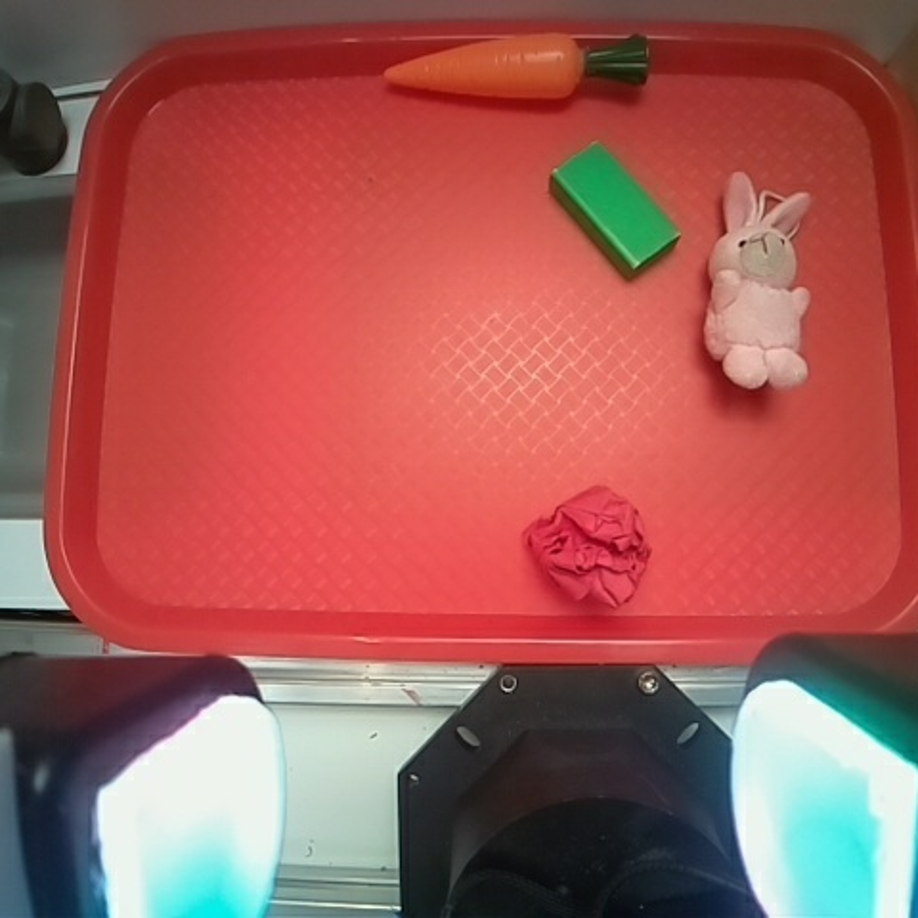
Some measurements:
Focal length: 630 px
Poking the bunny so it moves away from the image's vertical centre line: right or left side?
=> Left.
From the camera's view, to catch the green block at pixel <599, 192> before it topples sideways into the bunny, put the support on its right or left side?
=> Right.
